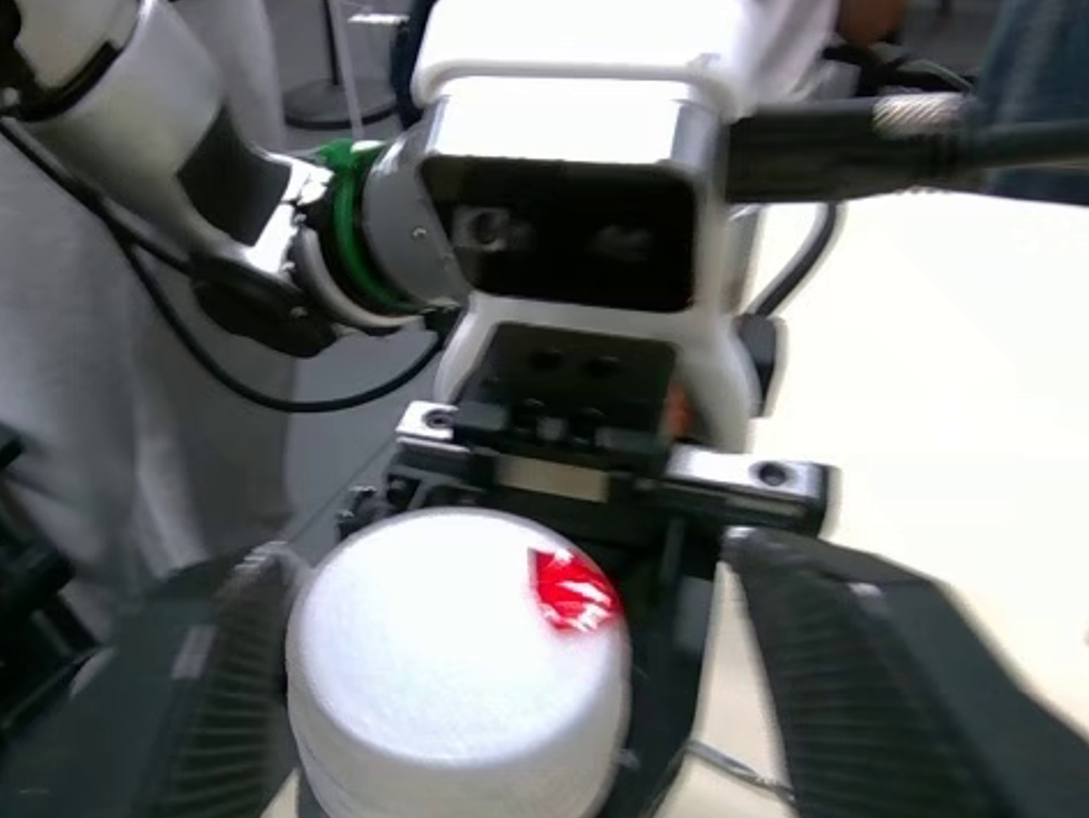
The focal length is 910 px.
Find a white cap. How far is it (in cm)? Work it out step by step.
Pixel: (459, 722)
Edges: (291, 693), (627, 693)
Size in pixels = 627 − 291 = 336 px
Real size ≈ 3.4 cm
Depth = focal length × real size ÷ size in pixels = 910 × 3.4 ÷ 336 = 9.2 cm
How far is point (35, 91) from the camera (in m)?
0.279
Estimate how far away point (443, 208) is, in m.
0.132
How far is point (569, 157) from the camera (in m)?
0.114
